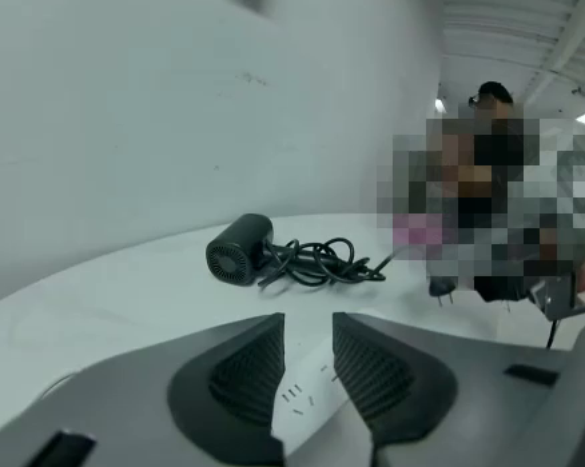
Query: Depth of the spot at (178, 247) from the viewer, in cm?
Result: Approximately 34.3 centimeters.
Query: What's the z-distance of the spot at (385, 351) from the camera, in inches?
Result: About 2.5 inches.
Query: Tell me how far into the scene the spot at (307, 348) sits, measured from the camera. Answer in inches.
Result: The depth is 7.9 inches.
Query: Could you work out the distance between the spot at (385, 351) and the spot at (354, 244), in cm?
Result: roughly 37.2 centimeters
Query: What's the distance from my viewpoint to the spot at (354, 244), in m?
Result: Close to 0.422 meters.
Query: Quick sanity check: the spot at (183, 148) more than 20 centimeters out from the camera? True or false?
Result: true
